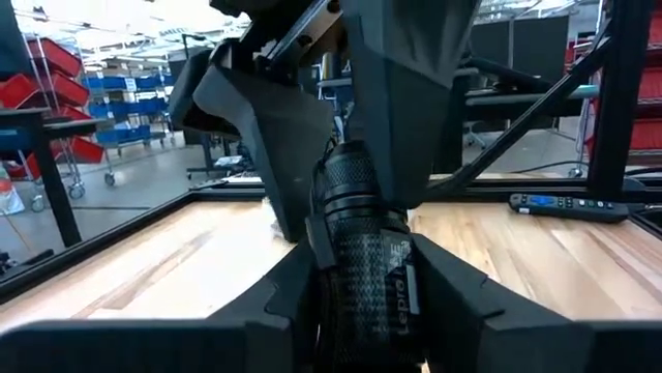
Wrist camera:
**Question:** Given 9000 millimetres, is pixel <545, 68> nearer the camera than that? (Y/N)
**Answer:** Y.

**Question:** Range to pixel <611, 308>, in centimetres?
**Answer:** 28.6 centimetres.

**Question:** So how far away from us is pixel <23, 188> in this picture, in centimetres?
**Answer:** 340.2 centimetres.

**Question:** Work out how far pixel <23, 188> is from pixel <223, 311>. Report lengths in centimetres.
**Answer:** 460.3 centimetres.

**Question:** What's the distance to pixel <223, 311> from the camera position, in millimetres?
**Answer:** 60 millimetres.

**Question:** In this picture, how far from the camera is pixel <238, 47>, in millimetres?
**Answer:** 148 millimetres.

